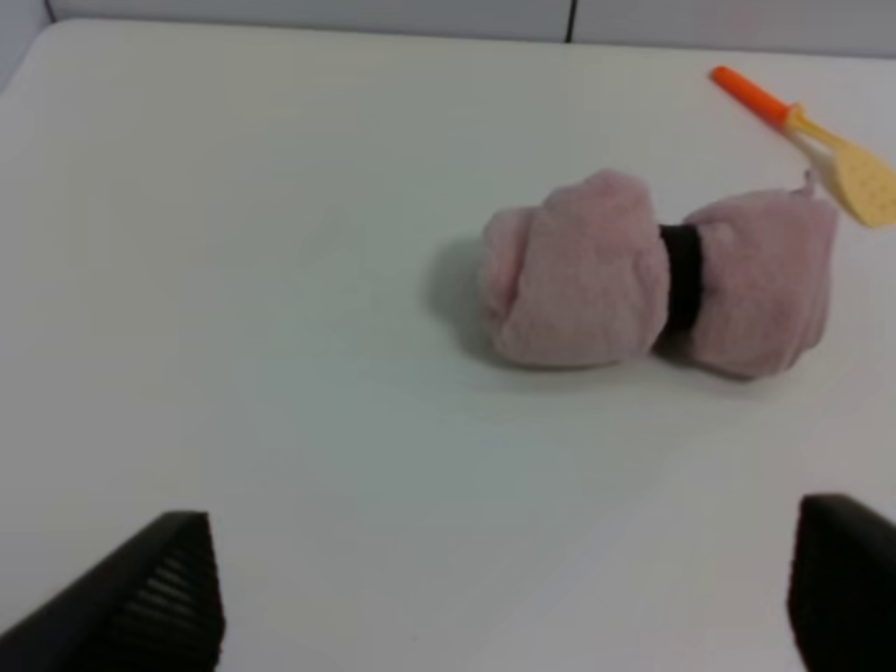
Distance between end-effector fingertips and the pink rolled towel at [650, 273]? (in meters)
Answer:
0.343 m.
